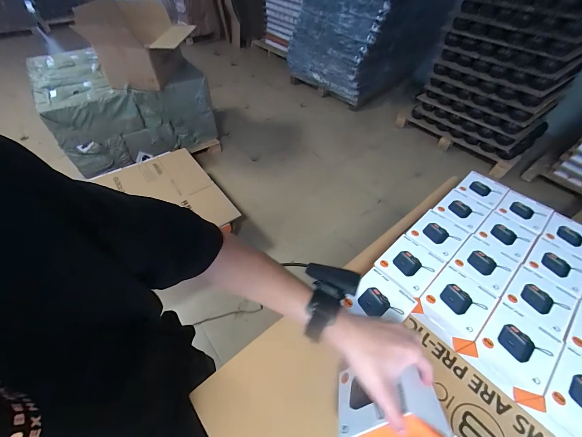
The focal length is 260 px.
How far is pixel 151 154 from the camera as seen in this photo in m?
1.857

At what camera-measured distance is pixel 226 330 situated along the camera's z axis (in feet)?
3.914

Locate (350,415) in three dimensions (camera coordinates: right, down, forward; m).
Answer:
(0.077, 0.258, 0.340)

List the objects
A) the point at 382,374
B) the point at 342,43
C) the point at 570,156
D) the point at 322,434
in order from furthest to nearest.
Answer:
the point at 342,43 > the point at 570,156 > the point at 322,434 > the point at 382,374

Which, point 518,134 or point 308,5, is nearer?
point 518,134

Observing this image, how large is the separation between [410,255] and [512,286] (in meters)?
0.181

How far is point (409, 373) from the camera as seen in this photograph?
343 millimetres

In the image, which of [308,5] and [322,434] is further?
[308,5]

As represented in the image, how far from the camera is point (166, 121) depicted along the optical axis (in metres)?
1.822

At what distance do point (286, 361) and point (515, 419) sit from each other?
1.193 ft

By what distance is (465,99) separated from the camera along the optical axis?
187.8 cm

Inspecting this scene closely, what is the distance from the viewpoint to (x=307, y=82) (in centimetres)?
263.6

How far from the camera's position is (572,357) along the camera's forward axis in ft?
1.327

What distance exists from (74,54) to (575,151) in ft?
11.308

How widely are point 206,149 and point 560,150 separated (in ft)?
8.735

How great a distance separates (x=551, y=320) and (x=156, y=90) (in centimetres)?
211.1

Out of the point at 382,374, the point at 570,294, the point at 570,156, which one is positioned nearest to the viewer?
the point at 382,374

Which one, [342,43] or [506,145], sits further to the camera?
[342,43]

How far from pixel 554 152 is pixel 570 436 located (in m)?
2.389

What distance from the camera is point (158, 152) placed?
1.944 meters

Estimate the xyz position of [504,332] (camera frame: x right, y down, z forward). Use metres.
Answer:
(0.350, 0.187, 0.427)

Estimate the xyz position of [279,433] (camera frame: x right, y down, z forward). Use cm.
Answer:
(-1.6, 31.7, 38.4)

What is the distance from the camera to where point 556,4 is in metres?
1.393
